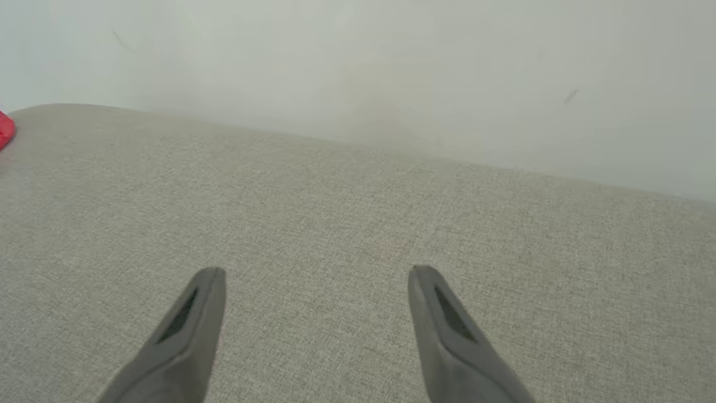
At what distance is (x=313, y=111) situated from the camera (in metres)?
0.541

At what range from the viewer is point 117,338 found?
212 millimetres

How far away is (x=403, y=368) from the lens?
193mm

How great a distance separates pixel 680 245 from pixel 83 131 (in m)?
0.471

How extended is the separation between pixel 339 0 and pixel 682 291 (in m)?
0.373

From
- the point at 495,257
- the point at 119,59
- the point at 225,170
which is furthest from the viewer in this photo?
the point at 119,59

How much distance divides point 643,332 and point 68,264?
30.0 cm

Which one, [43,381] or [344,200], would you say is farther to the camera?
[344,200]

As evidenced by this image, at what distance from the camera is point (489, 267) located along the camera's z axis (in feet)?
0.788

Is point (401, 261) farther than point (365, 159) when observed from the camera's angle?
No

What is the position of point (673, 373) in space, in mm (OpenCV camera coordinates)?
(127, 70, 187)

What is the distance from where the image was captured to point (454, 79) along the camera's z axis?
1.489ft

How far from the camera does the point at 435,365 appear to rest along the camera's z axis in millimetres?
86

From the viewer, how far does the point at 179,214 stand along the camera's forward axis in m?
0.290

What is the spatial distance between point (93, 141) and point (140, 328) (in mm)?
256

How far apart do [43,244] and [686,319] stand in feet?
1.153

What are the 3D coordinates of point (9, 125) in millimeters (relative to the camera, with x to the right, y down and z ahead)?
(-344, -76, 435)

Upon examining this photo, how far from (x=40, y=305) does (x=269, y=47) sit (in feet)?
1.219

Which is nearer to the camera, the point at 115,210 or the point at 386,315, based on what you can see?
the point at 386,315

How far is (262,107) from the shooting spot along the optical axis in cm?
56.9

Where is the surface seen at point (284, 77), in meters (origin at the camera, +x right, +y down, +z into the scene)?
(-0.085, -0.141, 0.532)

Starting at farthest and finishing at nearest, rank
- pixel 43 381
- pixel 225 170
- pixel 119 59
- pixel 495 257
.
pixel 119 59 > pixel 225 170 > pixel 495 257 > pixel 43 381

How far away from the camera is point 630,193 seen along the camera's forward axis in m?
0.305
